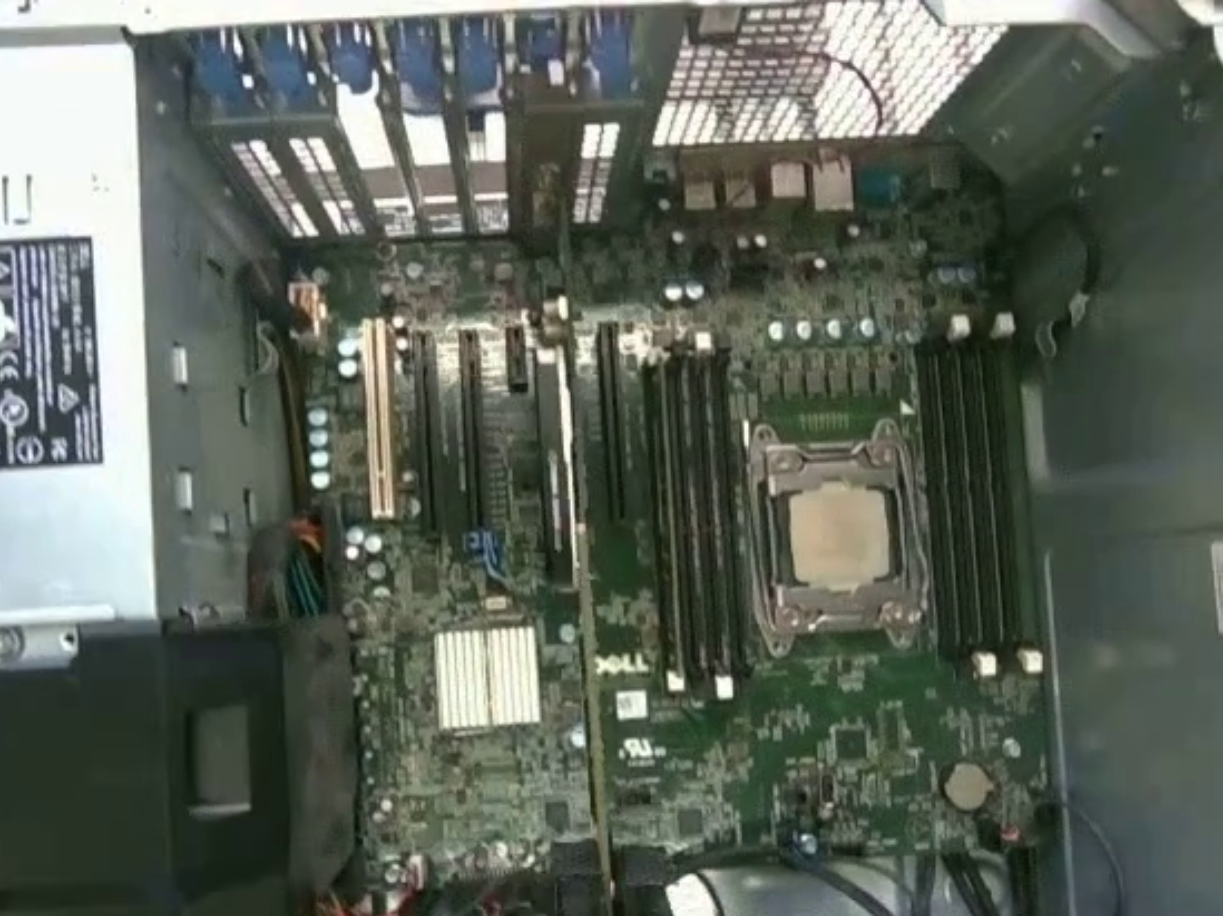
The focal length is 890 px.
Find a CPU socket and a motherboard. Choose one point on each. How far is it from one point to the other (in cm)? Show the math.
CPU socket: at (838, 558), depth: about 38.6 cm
Motherboard: at (671, 480), depth: about 39.0 cm
Offset in the image plane: about 8.0 cm
Depth offset = 39.0 - 38.6 = 0.4 cm
Total distance = sqrt(offset in the image plane^2 + depth offset^2) = sqrt(8.0^2 + 0.4^2) = 8.0 cm
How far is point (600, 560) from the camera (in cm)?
39.1
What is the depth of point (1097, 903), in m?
0.369
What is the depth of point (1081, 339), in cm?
35.8
